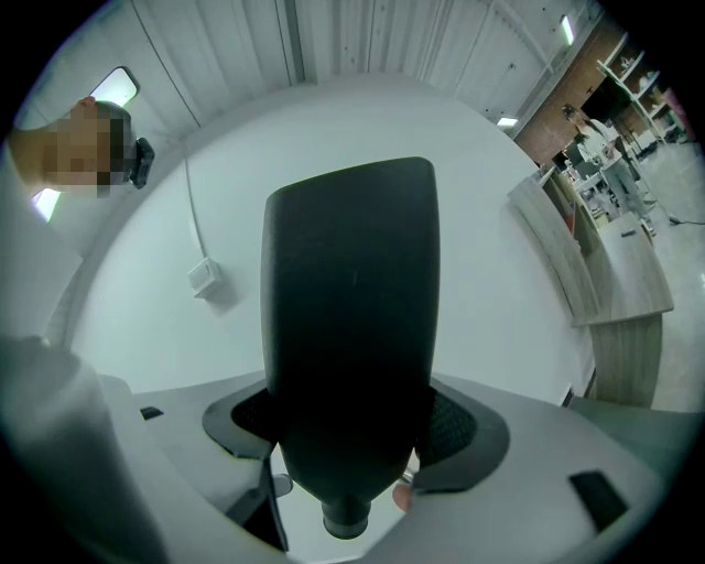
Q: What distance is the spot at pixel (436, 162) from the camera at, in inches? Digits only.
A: 21.0
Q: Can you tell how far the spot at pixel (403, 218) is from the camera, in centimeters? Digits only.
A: 6.3
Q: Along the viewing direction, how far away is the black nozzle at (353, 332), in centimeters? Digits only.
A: 6.6
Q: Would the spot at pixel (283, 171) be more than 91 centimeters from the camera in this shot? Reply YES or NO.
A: NO.
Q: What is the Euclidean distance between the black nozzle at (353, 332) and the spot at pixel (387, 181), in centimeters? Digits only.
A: 6.6
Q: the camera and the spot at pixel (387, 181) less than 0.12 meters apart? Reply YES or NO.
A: YES.
